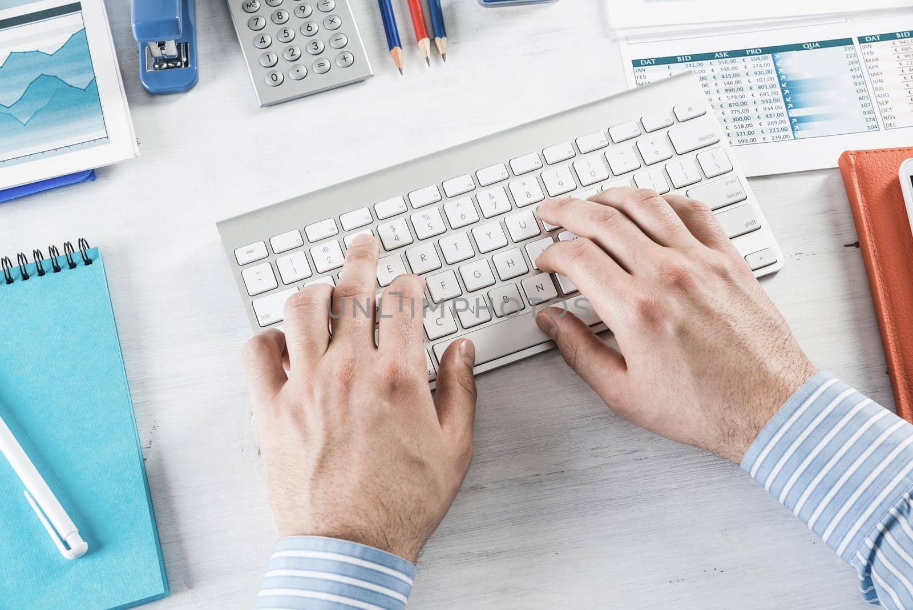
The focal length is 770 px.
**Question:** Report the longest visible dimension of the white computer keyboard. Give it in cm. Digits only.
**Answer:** 28

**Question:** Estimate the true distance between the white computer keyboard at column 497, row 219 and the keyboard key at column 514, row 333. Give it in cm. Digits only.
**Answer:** 6

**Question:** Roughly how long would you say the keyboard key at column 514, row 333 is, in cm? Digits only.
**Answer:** 9

